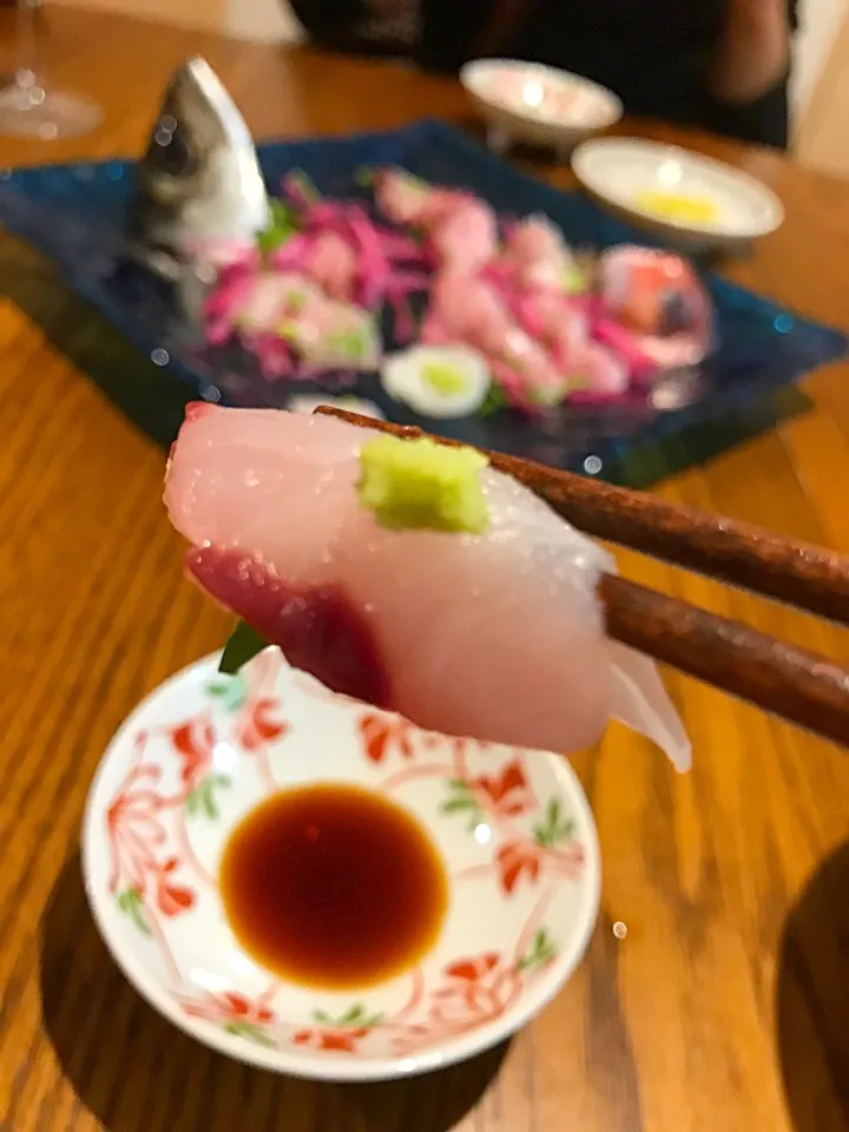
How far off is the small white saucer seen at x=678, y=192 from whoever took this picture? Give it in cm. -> 59.7 cm
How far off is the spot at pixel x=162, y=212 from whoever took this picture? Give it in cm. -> 42.6 cm
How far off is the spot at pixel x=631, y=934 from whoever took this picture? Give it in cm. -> 28.0 cm
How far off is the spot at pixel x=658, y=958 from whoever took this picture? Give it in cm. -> 27.7 cm
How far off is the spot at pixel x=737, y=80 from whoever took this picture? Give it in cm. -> 73.3 cm
